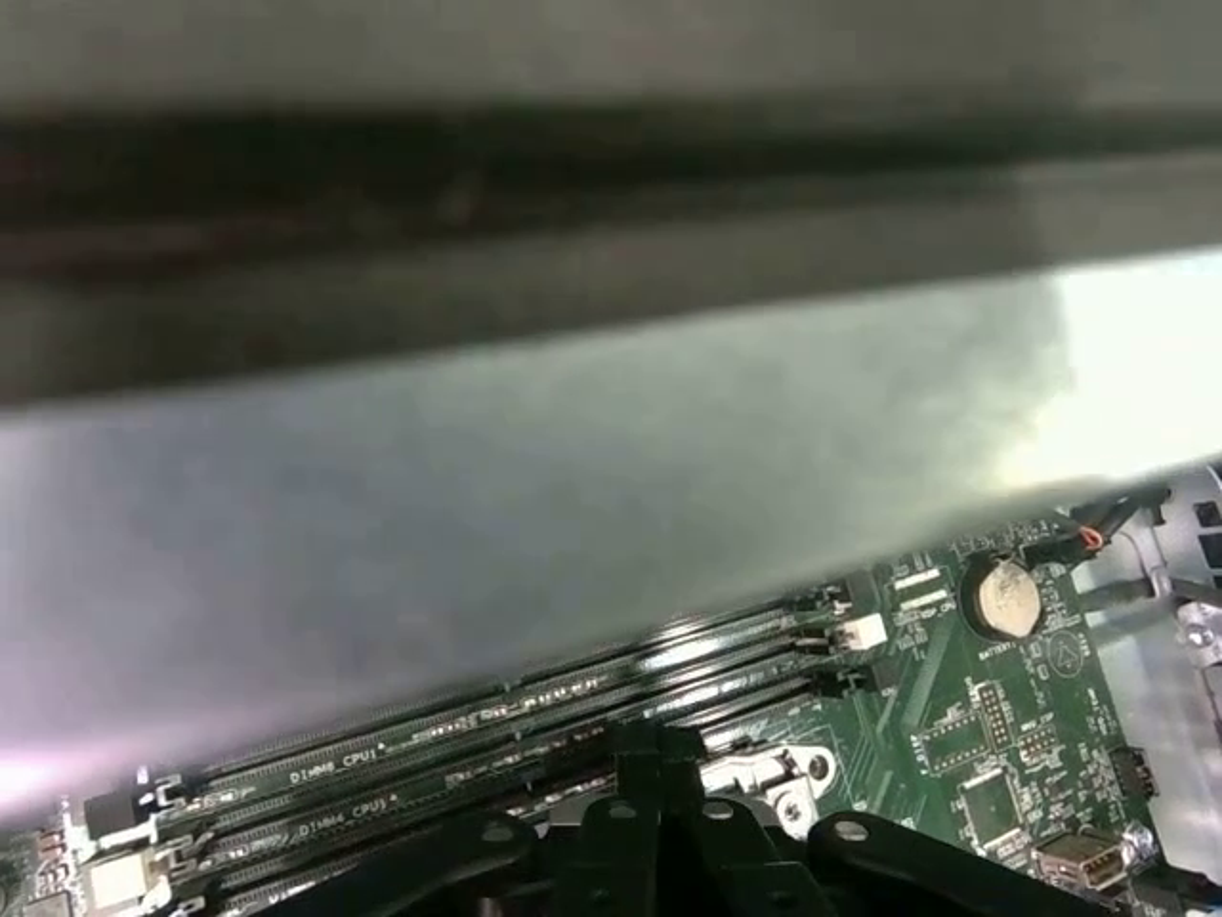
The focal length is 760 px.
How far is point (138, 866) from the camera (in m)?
0.123
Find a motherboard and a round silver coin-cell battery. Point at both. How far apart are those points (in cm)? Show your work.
Motherboard: pixel (955, 747), depth ~ 19.4 cm
Round silver coin-cell battery: pixel (1003, 598), depth ~ 20.1 cm
Gap across the image ~ 4.1 cm
Depth gap = 20.1 - 19.4 = 0.7 cm
Total distance = sqrt(gap across the image**2 + depth gap**2) = sqrt(4.1**2 + 0.7**2) = 4.2 cm
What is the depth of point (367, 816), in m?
0.149
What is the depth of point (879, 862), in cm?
10.0
